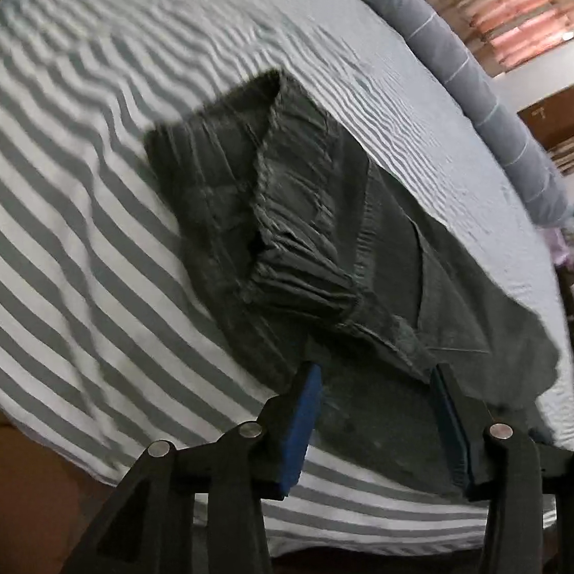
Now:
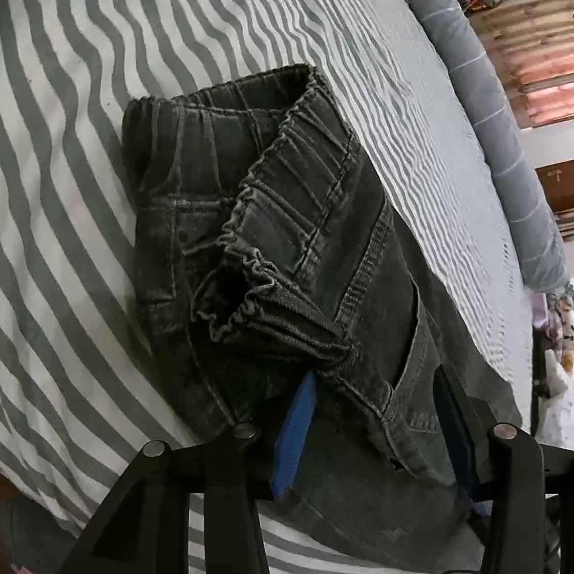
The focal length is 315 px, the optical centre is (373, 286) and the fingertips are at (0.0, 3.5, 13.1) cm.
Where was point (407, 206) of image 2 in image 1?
[393, 165]
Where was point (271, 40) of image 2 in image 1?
[238, 57]
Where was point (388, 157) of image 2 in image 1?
[365, 127]
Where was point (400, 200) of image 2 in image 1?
[385, 161]
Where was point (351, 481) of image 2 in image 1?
[395, 411]
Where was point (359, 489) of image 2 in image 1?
[404, 419]
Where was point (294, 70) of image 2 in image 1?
[266, 77]
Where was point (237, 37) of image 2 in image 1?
[209, 62]
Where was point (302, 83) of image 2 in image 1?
[276, 84]
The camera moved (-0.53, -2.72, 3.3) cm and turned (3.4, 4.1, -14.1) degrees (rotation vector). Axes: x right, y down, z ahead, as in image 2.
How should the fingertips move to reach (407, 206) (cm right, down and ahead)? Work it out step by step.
Same point in image 1: (393, 165)
Lens distortion: too large to triangulate
Depth ≈ 33.6 cm
Right of the camera ≈ 3.7 cm
Down from the camera ≈ -8.9 cm
From the fingertips = (right, down, depth) - fingertips = (3.7, -8.9, 33.6) - (0.0, 3.5, 13.1) = (3.7, -12.4, 20.5) cm
Between the fingers? no
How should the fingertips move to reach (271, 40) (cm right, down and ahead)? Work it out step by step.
Same point in image 1: (238, 57)
Lens distortion: too large to triangulate
Depth ≈ 18.0 cm
Right of the camera ≈ -8.0 cm
Down from the camera ≈ -19.3 cm
From the fingertips = (right, down, depth) - fingertips = (-8.0, -19.3, 18.0) - (0.0, 3.5, 13.1) = (-8.0, -22.8, 4.9) cm
Between the fingers? no
